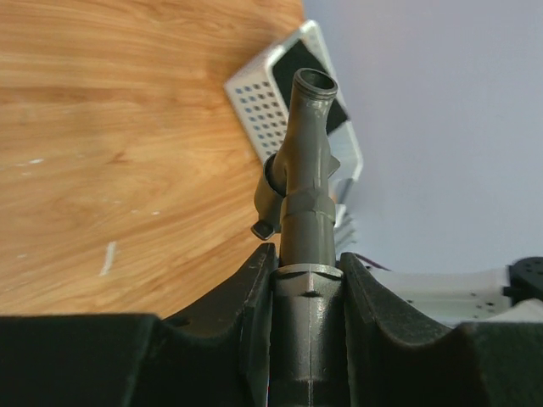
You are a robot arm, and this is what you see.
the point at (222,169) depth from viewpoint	518 millimetres
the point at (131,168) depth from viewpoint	401 millimetres
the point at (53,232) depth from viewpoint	333 millimetres
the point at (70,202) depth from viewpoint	347 millimetres
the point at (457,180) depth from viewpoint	745 millimetres
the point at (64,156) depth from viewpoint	345 millimetres
